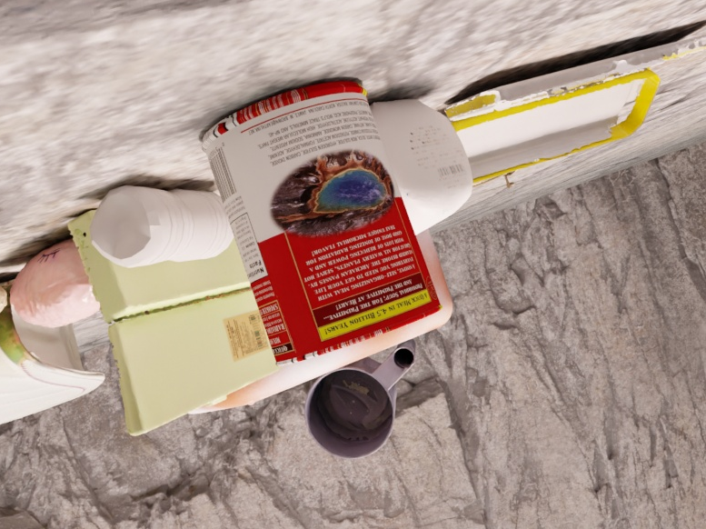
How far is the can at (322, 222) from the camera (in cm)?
41.0
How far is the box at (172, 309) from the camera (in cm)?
56.1
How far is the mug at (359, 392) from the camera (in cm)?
81.2
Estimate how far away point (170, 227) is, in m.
0.483
